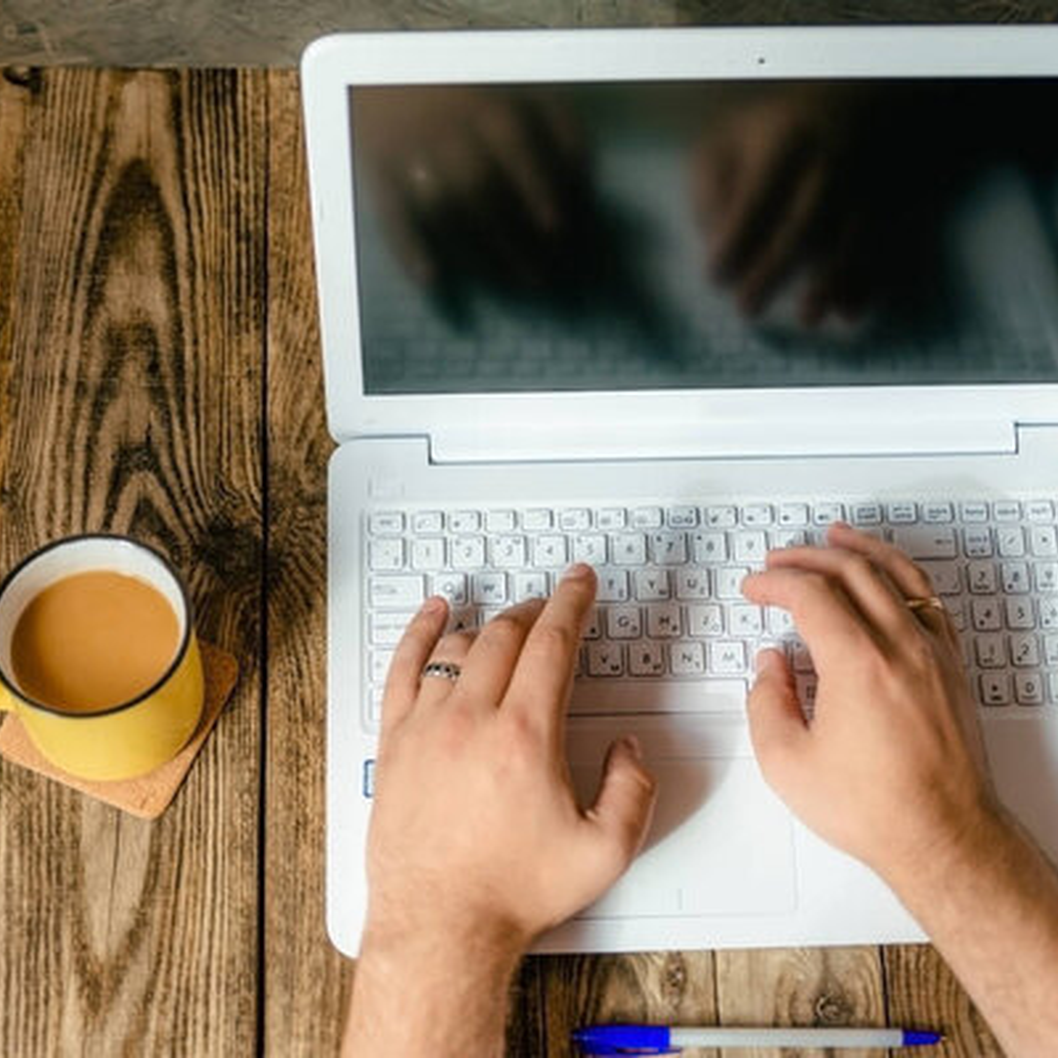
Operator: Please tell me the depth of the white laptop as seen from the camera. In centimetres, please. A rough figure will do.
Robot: 116 cm
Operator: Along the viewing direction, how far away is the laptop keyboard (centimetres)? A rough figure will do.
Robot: 115 cm
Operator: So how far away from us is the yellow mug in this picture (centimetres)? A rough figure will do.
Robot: 107 cm
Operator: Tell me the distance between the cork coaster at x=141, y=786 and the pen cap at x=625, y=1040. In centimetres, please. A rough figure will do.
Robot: 25 cm
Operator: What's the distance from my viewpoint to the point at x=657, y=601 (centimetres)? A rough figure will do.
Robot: 115 cm
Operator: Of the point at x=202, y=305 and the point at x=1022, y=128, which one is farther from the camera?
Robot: the point at x=202, y=305
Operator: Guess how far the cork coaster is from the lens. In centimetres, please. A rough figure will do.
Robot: 113 cm
